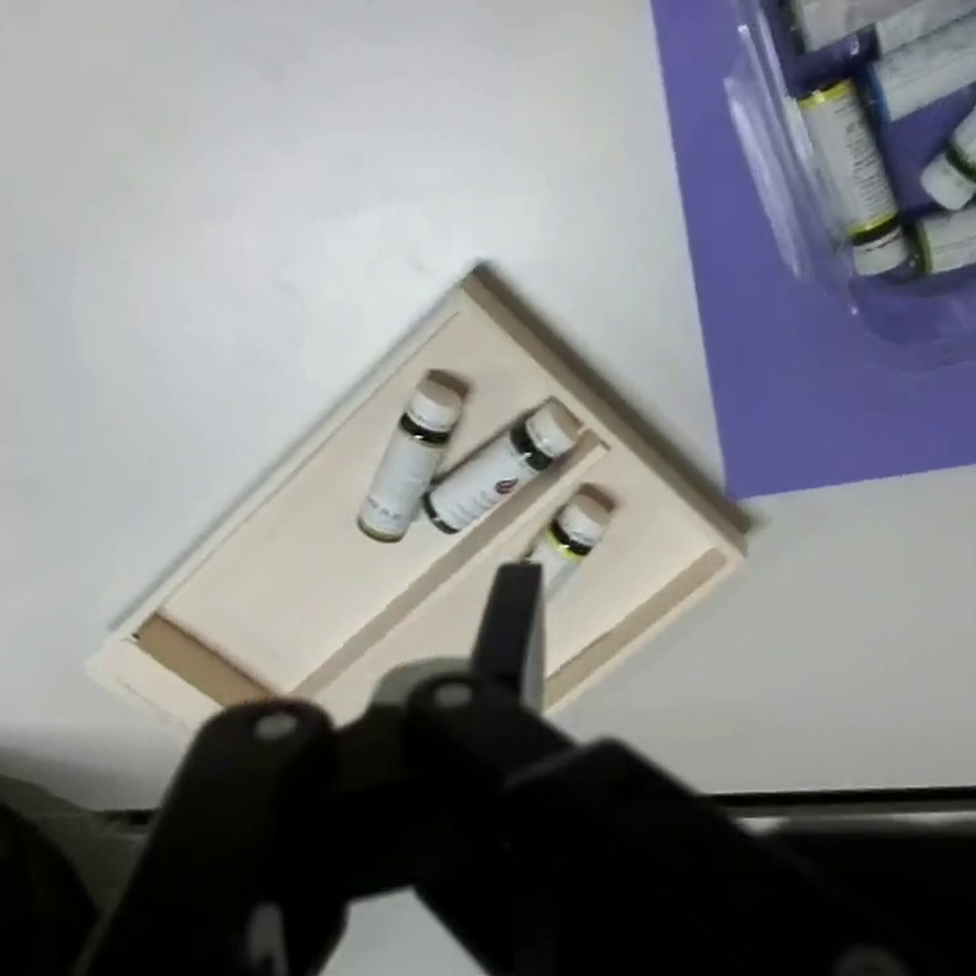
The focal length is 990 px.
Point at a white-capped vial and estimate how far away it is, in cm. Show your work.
Location: (850, 160)
Endpoints: (825, 87), (889, 272)
Size in the image = √((889 - 825)² + (272 - 87)²) = 196 px
Actual size ≈ 7.8 cm
Distance from the camera = focal length × actual size / size in the image = 990 × 7.8 / 196 = 39.4 cm
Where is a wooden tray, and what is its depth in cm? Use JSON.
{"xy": [296, 607], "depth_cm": 50.7}
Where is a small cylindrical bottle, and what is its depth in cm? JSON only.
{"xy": [574, 533], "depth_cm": 46.4}
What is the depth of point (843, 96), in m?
0.37
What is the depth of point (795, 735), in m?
0.55
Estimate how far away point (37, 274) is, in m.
0.43
